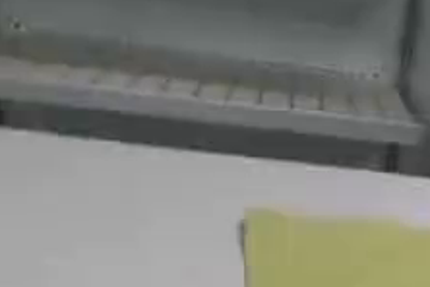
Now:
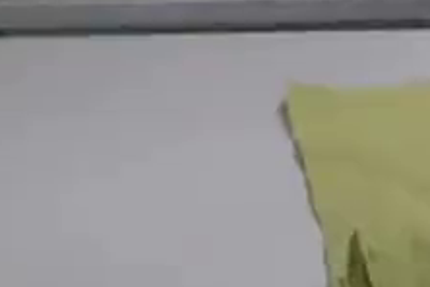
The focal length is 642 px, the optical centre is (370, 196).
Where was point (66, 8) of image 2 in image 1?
[69, 88]
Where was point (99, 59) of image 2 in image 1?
[103, 164]
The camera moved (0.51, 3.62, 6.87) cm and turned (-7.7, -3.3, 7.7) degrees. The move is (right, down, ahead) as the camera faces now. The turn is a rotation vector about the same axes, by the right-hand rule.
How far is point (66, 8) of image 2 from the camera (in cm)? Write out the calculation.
Match in image 1: (69, 88)
Lens distortion: small
Without the rotation = (69, 88) rotated by (7.7, 3.3, -7.7) degrees = (88, 41)
Shift in y = 41 - 8 = 33 px
Pixels from centre = 41 - 196 = -155 px
Depth = (focal length × move down - pixels from centre × move ahead) / shift = (642 × 3.62 - (-155) × 6.87) / 33 = (2324.04 - (-1064.85)) / 33 = 3388.89 / 33 = 102.7 cm
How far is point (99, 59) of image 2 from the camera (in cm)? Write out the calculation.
Match in image 1: (103, 164)
Lens distortion: small
Without the rotation = (103, 164) rotated by (7.7, 3.3, -7.7) degrees = (135, 112)
Shift in y = 112 - 59 = 53 px
Pixels from centre = 112 - 196 = -84 px
Depth = (focal length × move down - pixels from centre × move ahead) / shift = (642 × 3.62 - (-84) × 6.87) / 53 = (2324.04 - (-577.08)) / 53 = 2901.12 / 53 = 54.7 cm
